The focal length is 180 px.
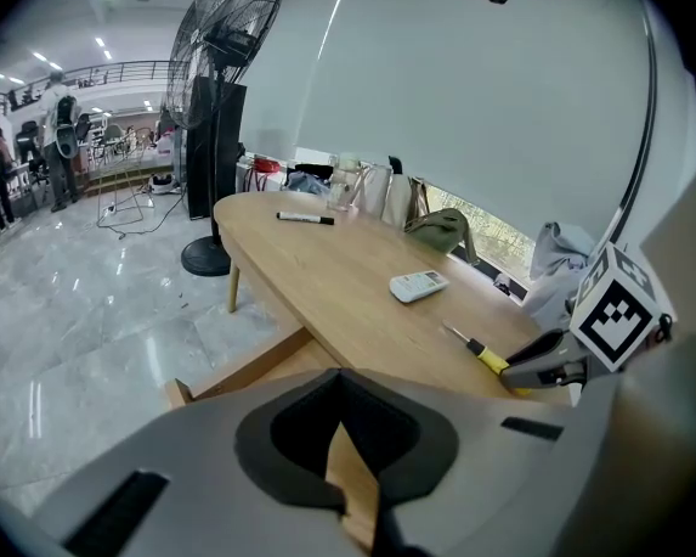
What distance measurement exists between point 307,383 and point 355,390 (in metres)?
0.025

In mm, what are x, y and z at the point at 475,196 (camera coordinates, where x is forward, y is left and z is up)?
(637, -524, 334)

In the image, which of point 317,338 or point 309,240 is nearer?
point 317,338

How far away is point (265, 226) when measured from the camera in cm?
35.8

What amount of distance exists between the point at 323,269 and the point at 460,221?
493 mm

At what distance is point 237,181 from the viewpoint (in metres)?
1.415

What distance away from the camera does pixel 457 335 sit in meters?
0.249

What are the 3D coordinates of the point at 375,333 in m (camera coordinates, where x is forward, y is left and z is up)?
(0.211, -0.033, -0.065)

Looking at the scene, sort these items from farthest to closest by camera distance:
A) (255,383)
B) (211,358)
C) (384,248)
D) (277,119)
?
(277,119) > (211,358) > (384,248) > (255,383)

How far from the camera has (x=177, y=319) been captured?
0.545m

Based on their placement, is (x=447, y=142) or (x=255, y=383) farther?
(x=447, y=142)

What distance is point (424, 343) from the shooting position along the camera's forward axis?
0.719ft

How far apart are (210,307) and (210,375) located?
25.25 inches

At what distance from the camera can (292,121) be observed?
107.2 cm

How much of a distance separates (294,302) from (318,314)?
34 millimetres

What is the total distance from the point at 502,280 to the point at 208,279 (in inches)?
51.18

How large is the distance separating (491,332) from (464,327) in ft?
0.229

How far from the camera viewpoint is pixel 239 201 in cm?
44.8

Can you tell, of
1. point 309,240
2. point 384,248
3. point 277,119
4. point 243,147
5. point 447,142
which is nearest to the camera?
point 309,240

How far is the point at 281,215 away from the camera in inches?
15.79

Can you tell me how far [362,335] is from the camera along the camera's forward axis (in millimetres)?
205

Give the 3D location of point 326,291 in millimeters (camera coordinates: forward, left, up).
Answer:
(248, 30, -18)

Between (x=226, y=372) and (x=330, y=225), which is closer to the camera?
(x=226, y=372)
